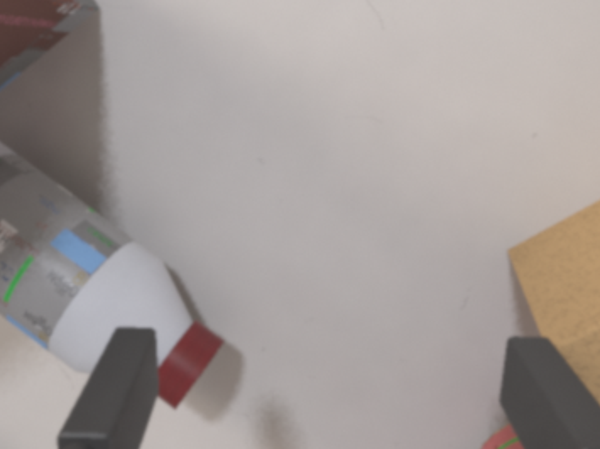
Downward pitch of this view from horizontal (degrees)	73 deg
